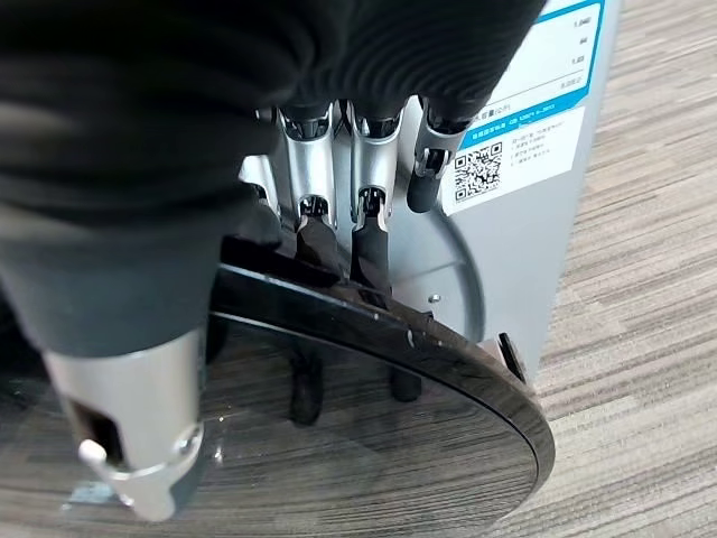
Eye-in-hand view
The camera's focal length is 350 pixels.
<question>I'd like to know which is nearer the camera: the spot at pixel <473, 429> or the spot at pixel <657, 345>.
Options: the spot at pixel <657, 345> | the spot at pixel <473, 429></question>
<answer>the spot at pixel <473, 429></answer>
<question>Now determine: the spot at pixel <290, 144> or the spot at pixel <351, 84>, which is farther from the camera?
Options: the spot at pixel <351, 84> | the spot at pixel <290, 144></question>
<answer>the spot at pixel <290, 144></answer>
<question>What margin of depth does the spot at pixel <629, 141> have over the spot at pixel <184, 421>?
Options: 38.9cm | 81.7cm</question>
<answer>81.7cm</answer>
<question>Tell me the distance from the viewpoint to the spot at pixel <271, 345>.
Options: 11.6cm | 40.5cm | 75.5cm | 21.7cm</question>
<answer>11.6cm</answer>
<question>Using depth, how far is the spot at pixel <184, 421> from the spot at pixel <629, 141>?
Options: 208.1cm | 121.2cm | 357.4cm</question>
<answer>121.2cm</answer>
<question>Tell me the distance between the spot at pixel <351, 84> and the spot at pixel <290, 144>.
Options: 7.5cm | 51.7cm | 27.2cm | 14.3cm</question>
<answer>7.5cm</answer>
